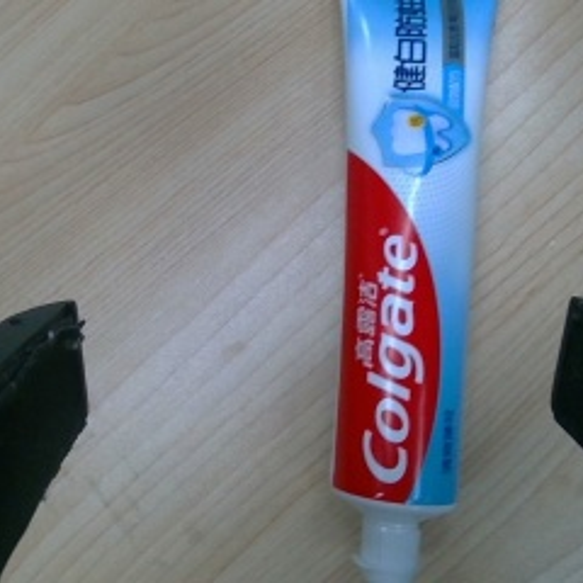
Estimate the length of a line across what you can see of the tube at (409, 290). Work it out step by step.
Real size ≈ 3.7 cm
Opposite edges: (347, 289), (468, 292)
Size in the image = √((468 − 347)² + (292 − 289)²) = 121 px
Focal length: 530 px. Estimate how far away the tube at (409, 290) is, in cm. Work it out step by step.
Distance from the camera = focal length × real size / size in the image = 530 × 3.7 / 121 = 16.2 cm
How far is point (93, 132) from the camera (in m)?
0.213
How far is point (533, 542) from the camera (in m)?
0.167
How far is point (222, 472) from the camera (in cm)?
18.8
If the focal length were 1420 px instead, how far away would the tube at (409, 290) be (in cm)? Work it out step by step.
Distance from the camera = focal length × real size / size in the image = 1420 × 3.7 / 121 = 43.4 cm
